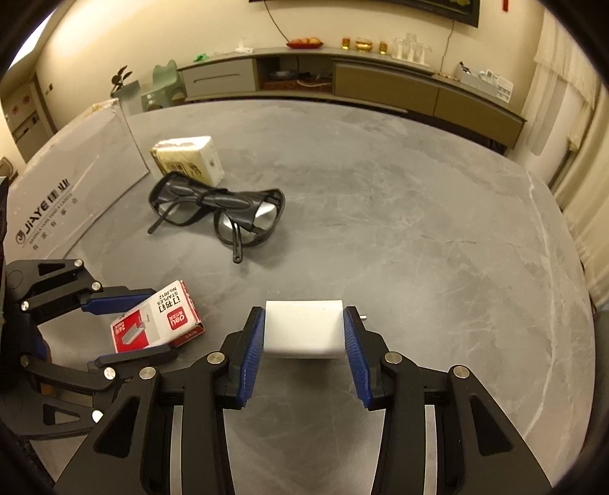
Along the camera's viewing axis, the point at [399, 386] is 62 millimeters out.
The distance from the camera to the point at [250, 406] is 118 millimeters.
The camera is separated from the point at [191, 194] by 191 millimeters.
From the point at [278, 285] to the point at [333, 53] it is 1329 millimeters.
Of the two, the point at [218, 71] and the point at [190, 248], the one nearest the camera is the point at [190, 248].
